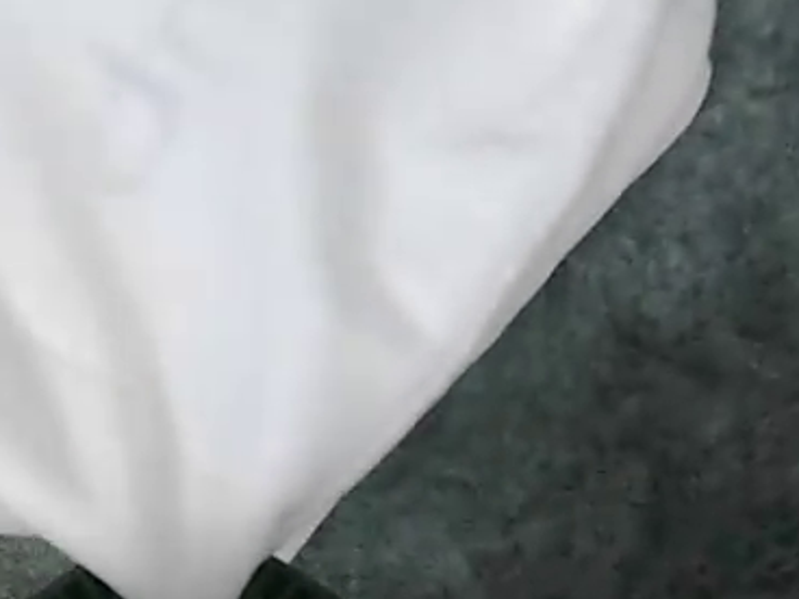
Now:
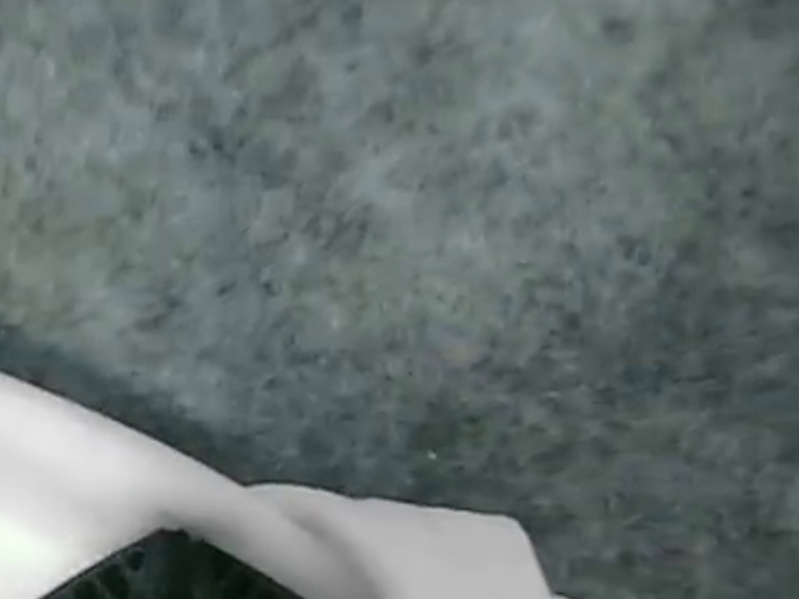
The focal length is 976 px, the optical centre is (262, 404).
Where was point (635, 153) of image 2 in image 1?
out of view
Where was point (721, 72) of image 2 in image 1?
out of view
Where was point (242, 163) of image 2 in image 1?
out of view
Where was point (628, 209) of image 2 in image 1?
out of view
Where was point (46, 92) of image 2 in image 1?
out of view
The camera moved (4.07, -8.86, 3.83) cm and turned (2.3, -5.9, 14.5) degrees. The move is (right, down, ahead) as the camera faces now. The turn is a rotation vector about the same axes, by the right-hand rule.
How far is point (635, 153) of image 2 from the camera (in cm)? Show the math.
Same point in image 1: out of view, so can't triangulate
Depth ≈ 10.3 cm
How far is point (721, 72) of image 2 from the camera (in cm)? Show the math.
Same point in image 1: out of view, so can't triangulate
Depth ≈ 10.1 cm
